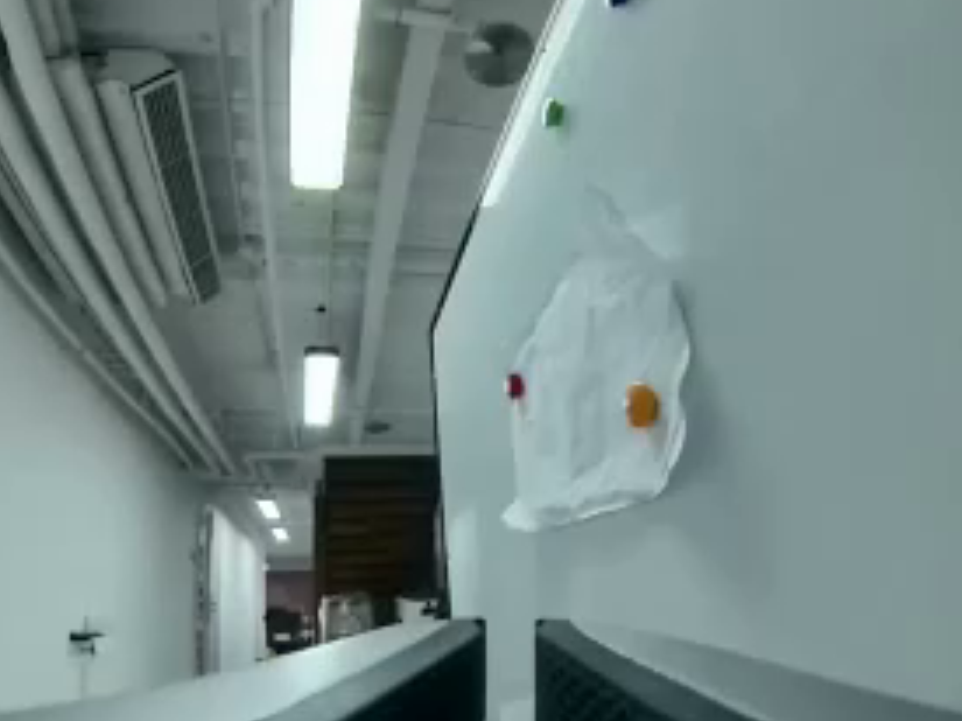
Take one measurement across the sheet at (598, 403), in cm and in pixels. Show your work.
Actual size ≈ 23.9 cm
Endpoints: (598, 208), (598, 516)
Size in the image = 516 − 208 = 308 px
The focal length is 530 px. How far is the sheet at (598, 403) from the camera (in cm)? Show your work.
Distance from the camera = focal length × actual size / size in the image = 530 × 23.9 / 308 = 41.1 cm
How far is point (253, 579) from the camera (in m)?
4.336
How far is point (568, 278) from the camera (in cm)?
46.2
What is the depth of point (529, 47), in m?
1.391
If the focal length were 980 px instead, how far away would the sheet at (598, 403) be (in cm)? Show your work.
Distance from the camera = focal length × actual size / size in the image = 980 × 23.9 / 308 = 76.0 cm
